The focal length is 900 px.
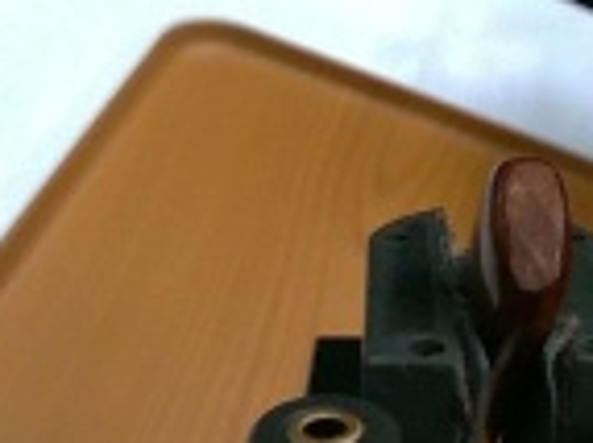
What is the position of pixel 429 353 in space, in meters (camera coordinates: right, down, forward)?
(0.013, 0.012, 0.083)

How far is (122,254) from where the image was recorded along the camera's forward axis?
347mm

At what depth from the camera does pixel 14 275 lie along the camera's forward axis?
1.069 ft

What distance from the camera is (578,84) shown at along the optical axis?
53.0cm

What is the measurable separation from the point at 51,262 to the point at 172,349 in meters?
0.056

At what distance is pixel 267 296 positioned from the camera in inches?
13.73

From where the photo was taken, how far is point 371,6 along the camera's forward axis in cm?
53.3

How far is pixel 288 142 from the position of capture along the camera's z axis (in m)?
0.418

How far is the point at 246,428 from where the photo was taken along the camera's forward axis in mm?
304

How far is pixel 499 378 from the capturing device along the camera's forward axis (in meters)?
0.086

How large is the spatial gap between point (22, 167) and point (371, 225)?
0.472ft

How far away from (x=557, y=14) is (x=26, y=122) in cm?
35.9

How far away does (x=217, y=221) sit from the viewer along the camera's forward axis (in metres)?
0.371

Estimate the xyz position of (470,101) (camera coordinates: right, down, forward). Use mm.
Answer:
(95, -65, 485)

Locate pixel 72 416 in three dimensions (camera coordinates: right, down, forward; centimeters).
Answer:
(-7.0, 6.2, 29.2)

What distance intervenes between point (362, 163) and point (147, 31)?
0.423 feet

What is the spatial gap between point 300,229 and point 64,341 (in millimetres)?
111
